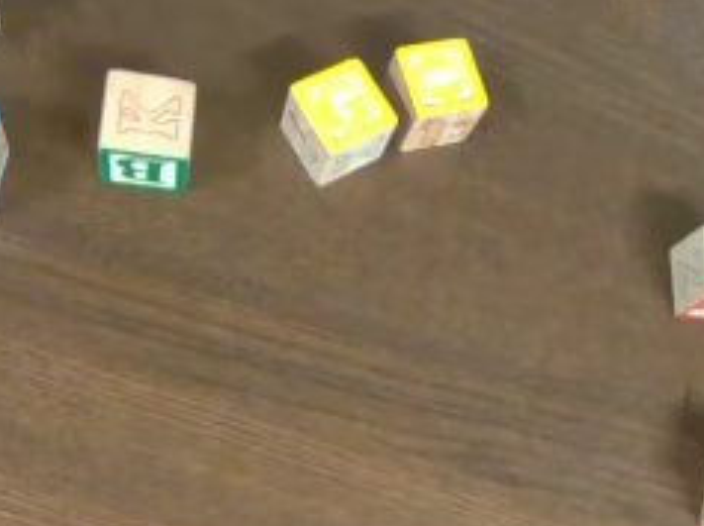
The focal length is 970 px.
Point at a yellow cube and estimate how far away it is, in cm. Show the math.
Pixel: (435, 66)
Edge pixels: (431, 42), (448, 144)
Span in the image = sqrt((448 - 431)^2 + (144 - 42)^2) = 103 px
Actual span ≈ 4.0 cm
Distance from the camera = focal length * actual span / span in the image = 970 * 4.0 / 103 = 37.7 cm
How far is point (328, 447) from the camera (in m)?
0.35
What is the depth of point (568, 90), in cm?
42.3
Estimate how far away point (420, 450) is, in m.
0.36
